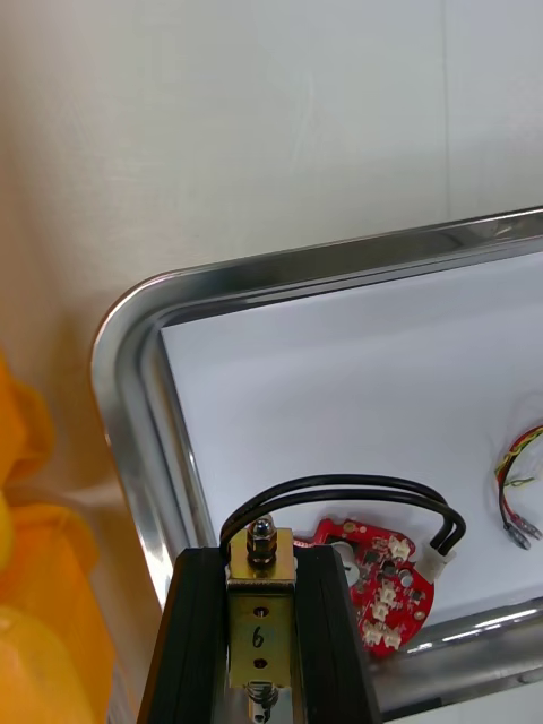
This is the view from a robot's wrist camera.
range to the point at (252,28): 16.4 cm.
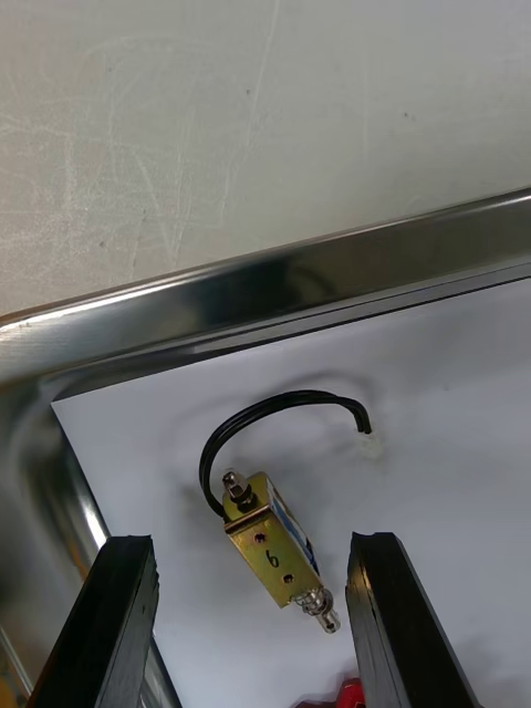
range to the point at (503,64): 10.2 cm.
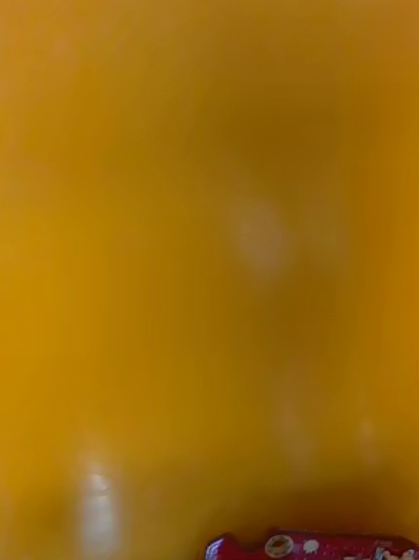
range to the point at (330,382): 11.7 cm.
